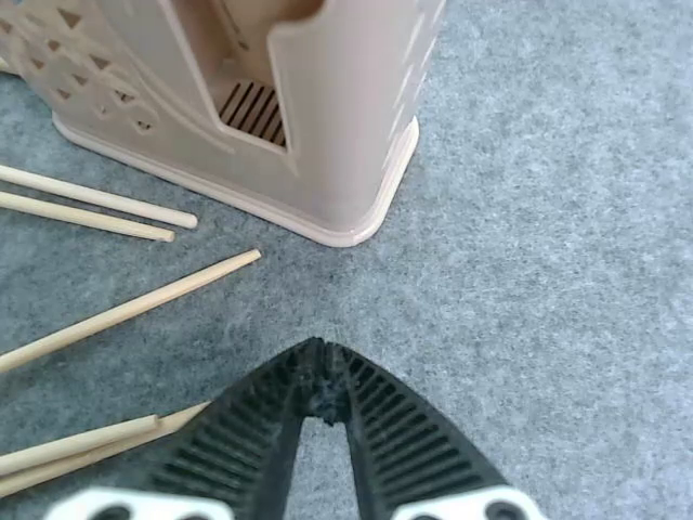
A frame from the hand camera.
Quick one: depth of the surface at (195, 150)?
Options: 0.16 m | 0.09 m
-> 0.16 m
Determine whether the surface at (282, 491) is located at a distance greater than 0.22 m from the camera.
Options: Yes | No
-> No
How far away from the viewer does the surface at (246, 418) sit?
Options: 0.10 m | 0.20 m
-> 0.10 m
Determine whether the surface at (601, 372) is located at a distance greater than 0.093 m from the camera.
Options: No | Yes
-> Yes
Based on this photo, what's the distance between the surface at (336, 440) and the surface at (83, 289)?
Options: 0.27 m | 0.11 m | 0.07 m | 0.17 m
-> 0.11 m
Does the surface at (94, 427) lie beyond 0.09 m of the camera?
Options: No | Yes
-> Yes
